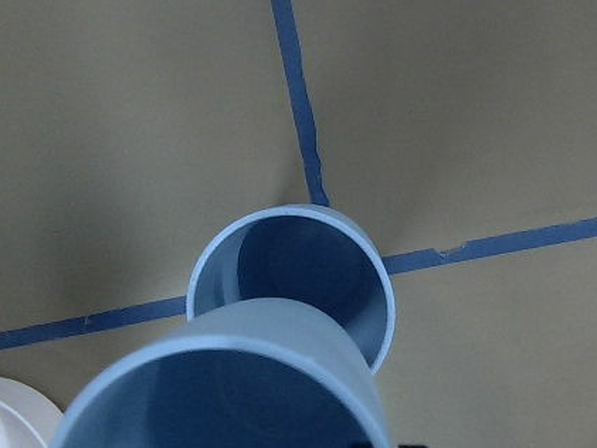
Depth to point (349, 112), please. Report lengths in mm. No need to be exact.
I'd say 334 millimetres.

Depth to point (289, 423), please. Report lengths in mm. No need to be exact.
I'd say 239 millimetres.

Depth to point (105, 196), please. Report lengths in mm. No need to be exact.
I'd say 355 millimetres.

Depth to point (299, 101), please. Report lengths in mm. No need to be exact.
I'd say 336 millimetres.

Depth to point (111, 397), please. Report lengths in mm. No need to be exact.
I'd say 168 millimetres.

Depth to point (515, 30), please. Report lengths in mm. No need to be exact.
I'd say 319 millimetres.

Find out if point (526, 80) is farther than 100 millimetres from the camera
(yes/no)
yes

